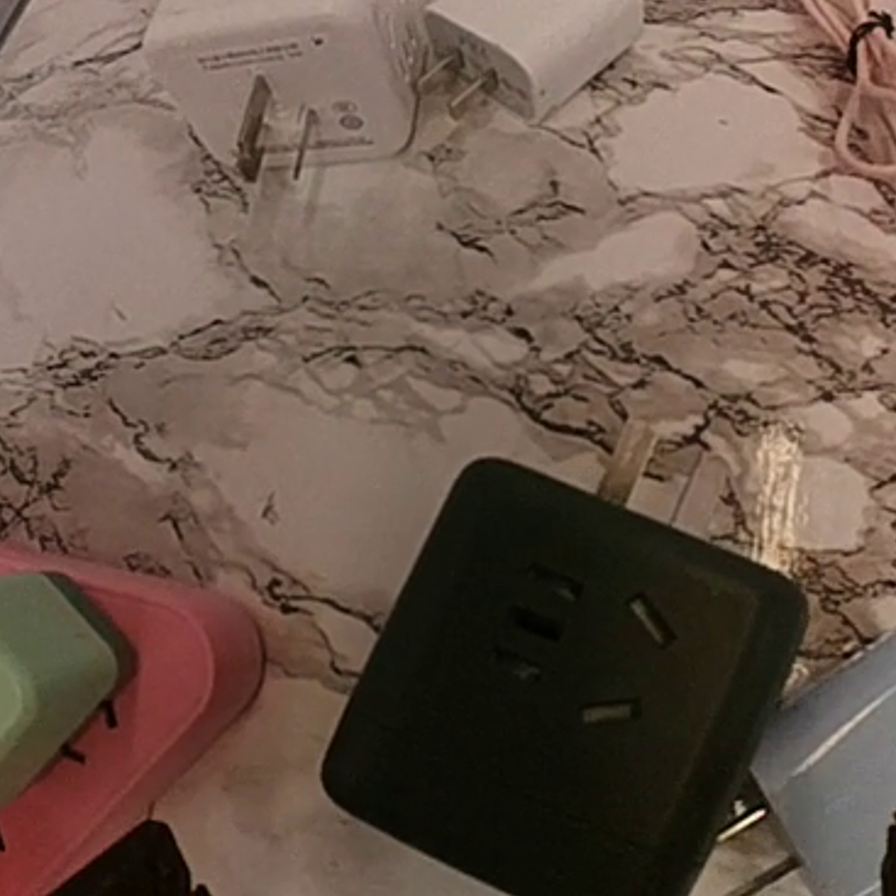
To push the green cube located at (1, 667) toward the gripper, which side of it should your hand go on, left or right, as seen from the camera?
left
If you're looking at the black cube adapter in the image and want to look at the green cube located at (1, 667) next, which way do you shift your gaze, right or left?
left
